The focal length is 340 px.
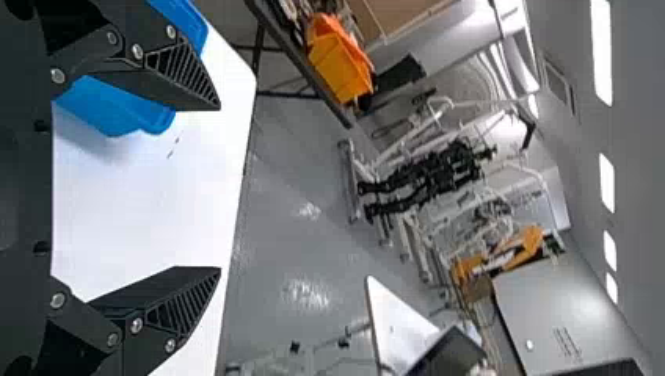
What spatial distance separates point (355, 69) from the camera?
1435 mm

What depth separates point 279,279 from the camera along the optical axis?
75.33 inches

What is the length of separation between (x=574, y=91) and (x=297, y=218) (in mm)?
4227

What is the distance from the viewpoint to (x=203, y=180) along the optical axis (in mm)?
537

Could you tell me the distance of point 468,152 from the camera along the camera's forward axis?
296.3 cm

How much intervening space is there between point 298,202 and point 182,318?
92.06 inches

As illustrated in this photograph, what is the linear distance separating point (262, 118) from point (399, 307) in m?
1.809

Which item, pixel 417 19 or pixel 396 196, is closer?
pixel 417 19

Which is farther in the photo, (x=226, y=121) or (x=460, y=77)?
(x=460, y=77)

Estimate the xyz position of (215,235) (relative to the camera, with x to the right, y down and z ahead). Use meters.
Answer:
(-0.183, 0.074, 0.509)

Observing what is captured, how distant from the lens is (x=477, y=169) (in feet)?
10.262

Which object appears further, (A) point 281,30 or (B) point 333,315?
(B) point 333,315

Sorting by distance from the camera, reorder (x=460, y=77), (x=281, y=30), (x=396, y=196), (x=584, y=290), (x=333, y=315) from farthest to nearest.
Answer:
(x=584, y=290)
(x=460, y=77)
(x=396, y=196)
(x=333, y=315)
(x=281, y=30)

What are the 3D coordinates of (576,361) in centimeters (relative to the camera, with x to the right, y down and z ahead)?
(523.0, 384.1, 740.2)

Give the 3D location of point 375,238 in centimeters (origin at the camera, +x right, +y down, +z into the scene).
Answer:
(38.8, 54.2, 351.5)

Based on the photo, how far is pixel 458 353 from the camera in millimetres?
1011

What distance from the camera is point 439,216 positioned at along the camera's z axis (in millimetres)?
4967

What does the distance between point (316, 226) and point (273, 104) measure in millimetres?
1088

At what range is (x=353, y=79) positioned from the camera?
147.4cm

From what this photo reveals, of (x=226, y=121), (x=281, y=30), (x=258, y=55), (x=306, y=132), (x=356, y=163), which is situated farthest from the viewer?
(x=356, y=163)

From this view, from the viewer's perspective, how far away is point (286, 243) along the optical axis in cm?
211.4

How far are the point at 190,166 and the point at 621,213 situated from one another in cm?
616.1

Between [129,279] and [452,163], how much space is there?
2.971 metres
